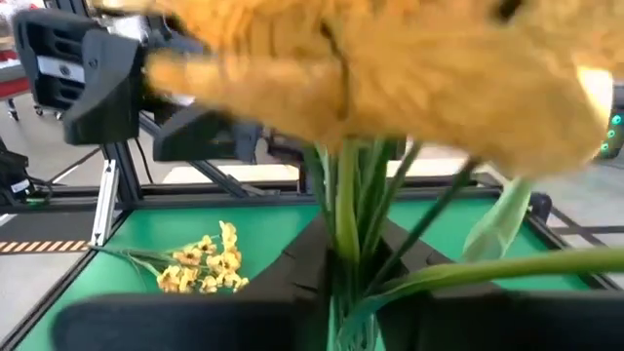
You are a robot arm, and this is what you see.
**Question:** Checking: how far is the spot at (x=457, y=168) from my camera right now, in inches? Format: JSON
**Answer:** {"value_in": 28.5}

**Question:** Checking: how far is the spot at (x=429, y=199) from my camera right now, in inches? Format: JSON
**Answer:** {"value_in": 24.7}

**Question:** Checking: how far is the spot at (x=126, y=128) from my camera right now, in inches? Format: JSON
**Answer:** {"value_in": 6.6}

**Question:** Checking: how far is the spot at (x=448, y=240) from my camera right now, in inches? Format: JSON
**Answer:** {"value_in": 20.4}

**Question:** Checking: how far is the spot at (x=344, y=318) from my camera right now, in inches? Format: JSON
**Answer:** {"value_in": 3.3}

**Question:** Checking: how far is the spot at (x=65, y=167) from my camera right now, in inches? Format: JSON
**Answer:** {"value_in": 104.4}

